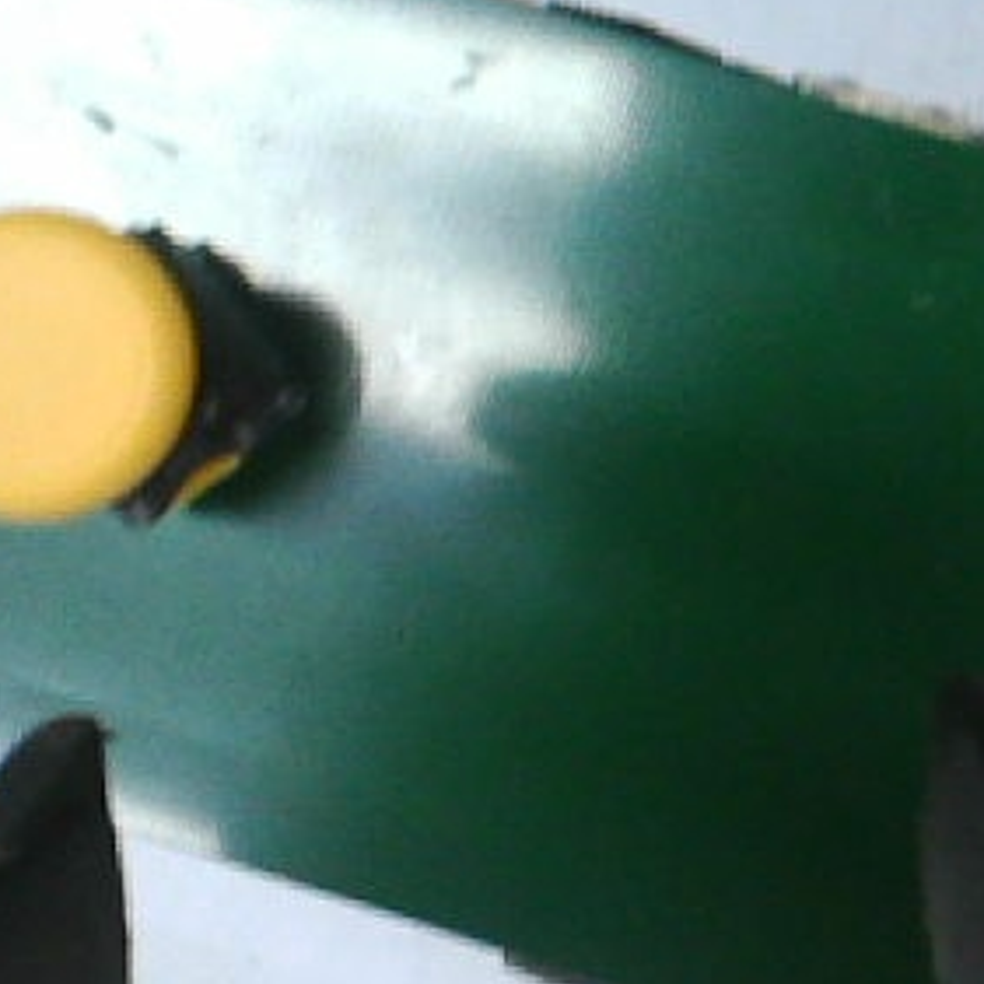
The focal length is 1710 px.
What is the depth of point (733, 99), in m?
0.264
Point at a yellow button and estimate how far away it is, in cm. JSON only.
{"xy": [36, 334], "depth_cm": 21.6}
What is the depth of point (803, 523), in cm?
26.2
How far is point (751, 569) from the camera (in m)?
0.262
